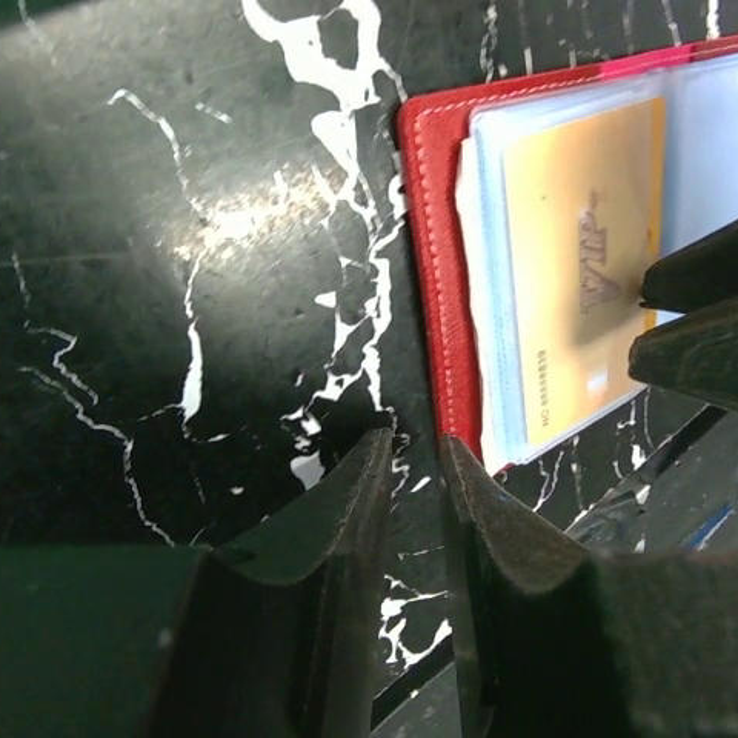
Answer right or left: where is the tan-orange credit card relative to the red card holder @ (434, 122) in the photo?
Right.

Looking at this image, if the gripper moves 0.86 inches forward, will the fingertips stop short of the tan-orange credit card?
Yes.

